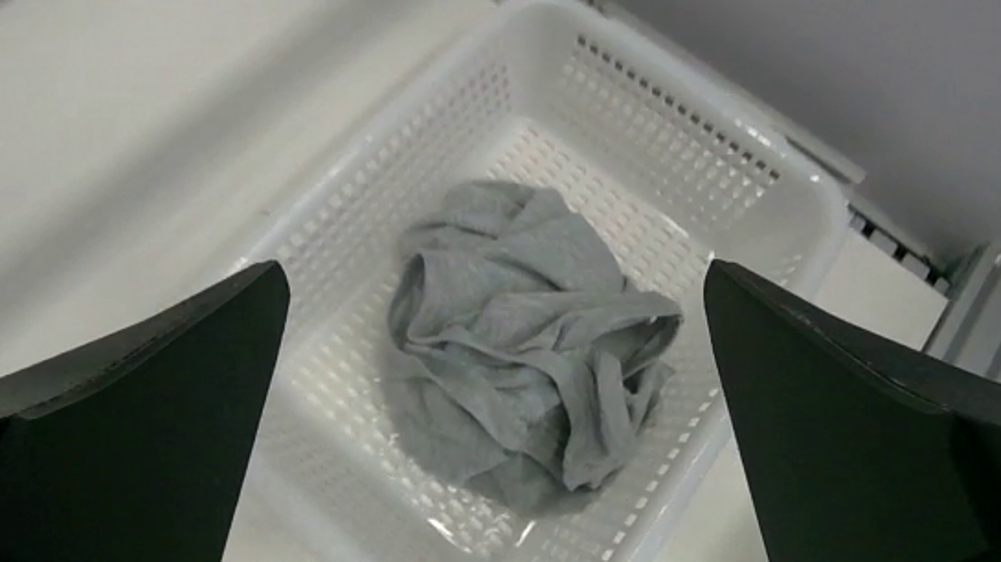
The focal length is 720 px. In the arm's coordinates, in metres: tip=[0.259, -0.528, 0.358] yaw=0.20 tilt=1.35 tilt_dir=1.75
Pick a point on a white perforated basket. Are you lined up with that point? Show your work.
White perforated basket: pixel (557, 96)
Going straight down, the gripper lands at: (455, 454)
Offset right in the image ≈ 0.069 m
Offset up in the image ≈ 0.254 m
Image right, in the arm's axes = (cos(yaw), sin(yaw)) = (cos(0.20), sin(0.20)) = (0.980, 0.199)
Image up, in the arm's axes = (-sin(yaw), cos(yaw)) = (-0.199, 0.980)
Move = offset right × image right + offset up × image up = 0.069 × (0.980, 0.199) + 0.254 × (-0.199, 0.980) = (0.017, 0.263) m
Goal = tip + move = (0.259, -0.528) + (0.017, 0.263) = (0.276, -0.265) m
Distance to move = √(0.017² + 0.263²) = 0.264 m
Lined up (within 0.02 m)? 0.264 ≥ 0.02, so no
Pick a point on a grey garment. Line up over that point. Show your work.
Grey garment: pixel (528, 377)
Going straight down, the gripper lands at: (455, 454)
Offset right in the image ≈ 0.038 m
Offset up in the image ≈ 0.037 m
Image right, in the arm's axes = (cos(yaw), sin(yaw)) = (cos(0.20), sin(0.20)) = (0.980, 0.199)
Image up, in the arm's axes = (-sin(yaw), cos(yaw)) = (-0.199, 0.980)
Move = offset right × image right + offset up × image up = 0.038 × (0.980, 0.199) + 0.037 × (-0.199, 0.980) = (0.030, 0.044) m
Goal = tip + move = (0.259, -0.528) + (0.030, 0.044) = (0.289, -0.484) m
Distance to move = √(0.030² + 0.044²) = 0.053 m
Already lined up (within 0.02 m)? 0.053 ≥ 0.02, so no
